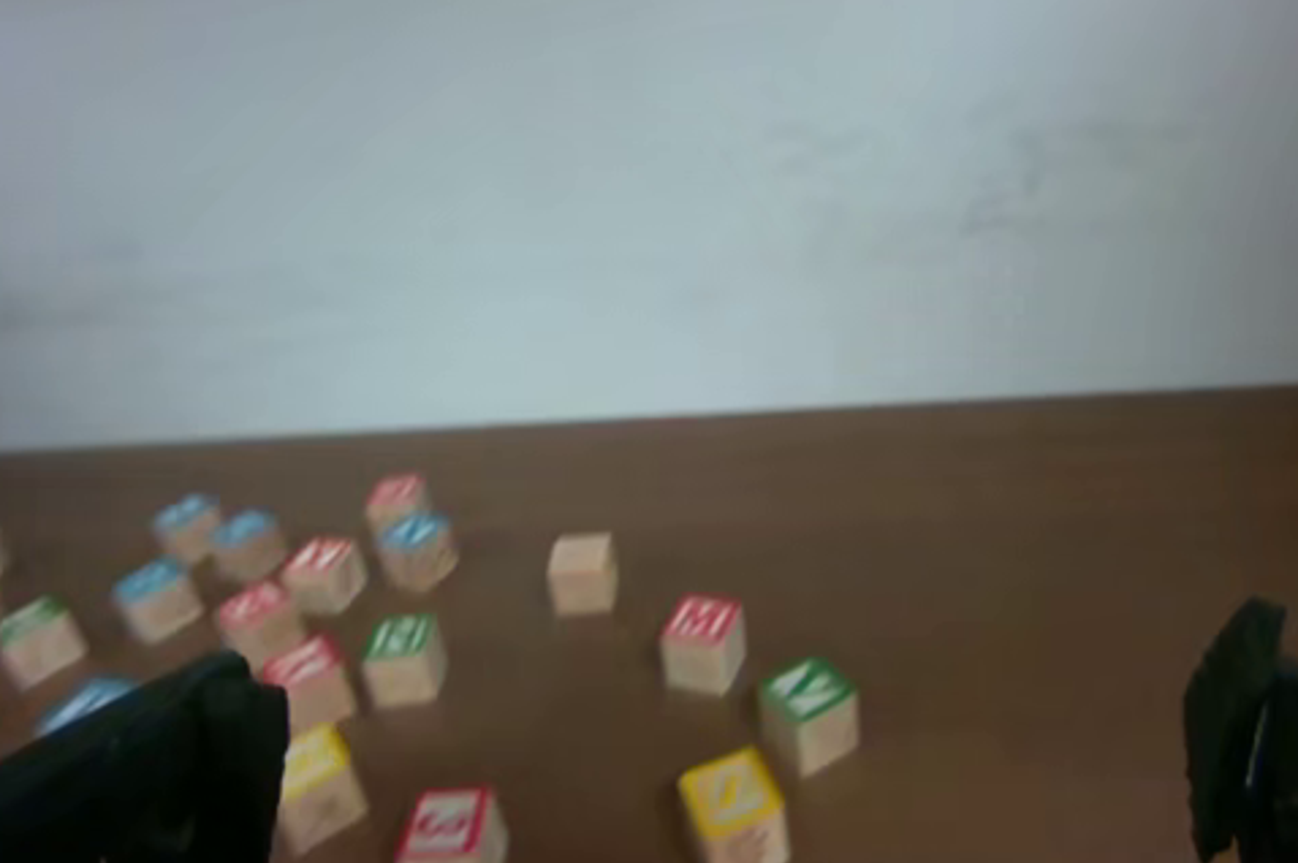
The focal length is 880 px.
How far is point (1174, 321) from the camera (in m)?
0.606
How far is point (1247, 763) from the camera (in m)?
0.083
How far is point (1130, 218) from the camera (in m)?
0.579
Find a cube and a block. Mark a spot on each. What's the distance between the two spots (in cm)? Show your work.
Cube: at (454, 837), depth ≈ 32.4 cm
Block: at (731, 796), depth ≈ 32.5 cm
Difference across the image ≈ 10.4 cm
Depth difference = 32.5 - 32.4 = 0.1 cm
Total distance = √(difference across the image² + depth difference²) = √(10.4² + 0.1²) = 10.4 cm
